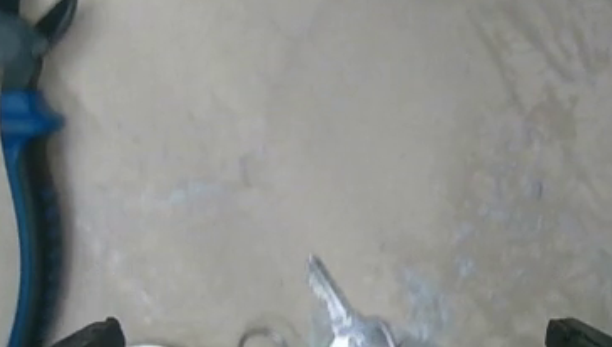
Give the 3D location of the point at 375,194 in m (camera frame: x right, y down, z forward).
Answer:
(0.027, 0.008, 0.279)

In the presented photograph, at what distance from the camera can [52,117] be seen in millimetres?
263

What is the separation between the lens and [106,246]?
28.1 cm

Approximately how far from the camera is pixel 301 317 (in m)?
0.288

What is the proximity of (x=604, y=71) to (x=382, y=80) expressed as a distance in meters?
0.085

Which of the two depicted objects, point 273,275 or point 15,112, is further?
point 273,275

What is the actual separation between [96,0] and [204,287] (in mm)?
113

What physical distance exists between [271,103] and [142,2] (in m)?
0.058

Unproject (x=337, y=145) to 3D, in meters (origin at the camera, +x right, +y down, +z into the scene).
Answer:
(0.012, -0.010, 0.275)

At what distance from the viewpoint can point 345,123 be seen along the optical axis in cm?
27.4

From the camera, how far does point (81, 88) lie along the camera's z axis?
26.9 cm

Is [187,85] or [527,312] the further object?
[527,312]

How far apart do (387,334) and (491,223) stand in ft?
0.198

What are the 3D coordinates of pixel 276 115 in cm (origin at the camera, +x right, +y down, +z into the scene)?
(-1.1, -2.1, 27.3)

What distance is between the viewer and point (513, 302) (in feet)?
0.948

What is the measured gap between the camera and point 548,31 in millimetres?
269

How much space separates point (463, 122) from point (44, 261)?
6.45 inches

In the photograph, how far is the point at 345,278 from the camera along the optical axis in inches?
11.24

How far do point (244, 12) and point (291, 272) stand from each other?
0.099 meters

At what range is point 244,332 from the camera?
0.947 ft
